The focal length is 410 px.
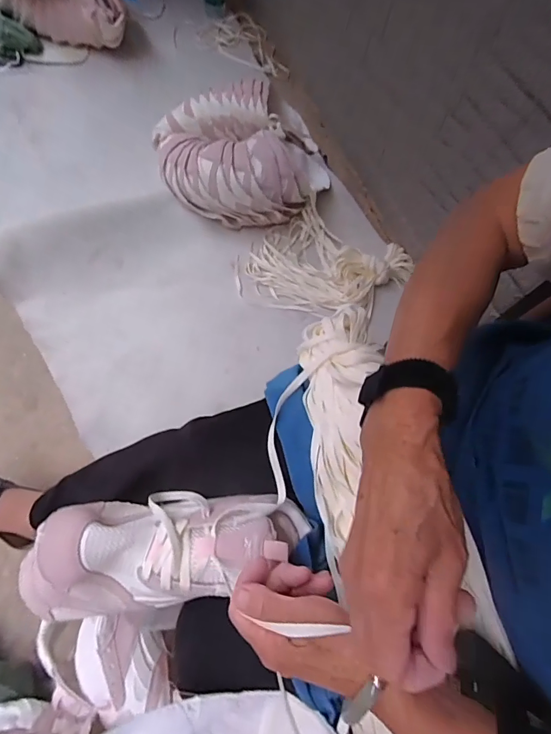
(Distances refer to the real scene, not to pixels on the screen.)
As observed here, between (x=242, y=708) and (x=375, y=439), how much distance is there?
265mm

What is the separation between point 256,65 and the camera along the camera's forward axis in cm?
118.0

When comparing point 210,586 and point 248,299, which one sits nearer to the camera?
point 210,586

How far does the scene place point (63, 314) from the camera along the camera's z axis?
0.825 metres

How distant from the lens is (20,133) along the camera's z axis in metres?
1.019

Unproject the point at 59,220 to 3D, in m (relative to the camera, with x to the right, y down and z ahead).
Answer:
(-0.476, -0.324, 0.889)

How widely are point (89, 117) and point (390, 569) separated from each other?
128.0cm

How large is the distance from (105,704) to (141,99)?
133.8 centimetres

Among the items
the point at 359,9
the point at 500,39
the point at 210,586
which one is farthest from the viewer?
the point at 359,9

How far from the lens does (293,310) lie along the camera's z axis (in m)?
0.871

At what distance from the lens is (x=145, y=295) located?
85.7 cm

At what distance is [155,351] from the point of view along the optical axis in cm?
82.1

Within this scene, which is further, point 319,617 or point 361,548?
point 319,617

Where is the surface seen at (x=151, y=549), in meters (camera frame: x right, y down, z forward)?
(-0.107, 0.157, 0.353)

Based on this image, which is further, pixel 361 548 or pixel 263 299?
pixel 263 299

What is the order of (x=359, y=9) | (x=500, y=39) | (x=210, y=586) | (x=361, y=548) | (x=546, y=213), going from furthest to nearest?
(x=359, y=9), (x=500, y=39), (x=210, y=586), (x=546, y=213), (x=361, y=548)

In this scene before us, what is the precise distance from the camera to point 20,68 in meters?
1.117

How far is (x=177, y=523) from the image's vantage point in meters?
0.367

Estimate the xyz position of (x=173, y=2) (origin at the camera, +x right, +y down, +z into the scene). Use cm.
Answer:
(-33.1, -118.2, 129.1)

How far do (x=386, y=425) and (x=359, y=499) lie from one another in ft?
0.151

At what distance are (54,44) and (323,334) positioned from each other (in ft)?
4.351

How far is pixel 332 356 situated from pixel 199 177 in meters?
0.596

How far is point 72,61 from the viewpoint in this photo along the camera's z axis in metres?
1.144
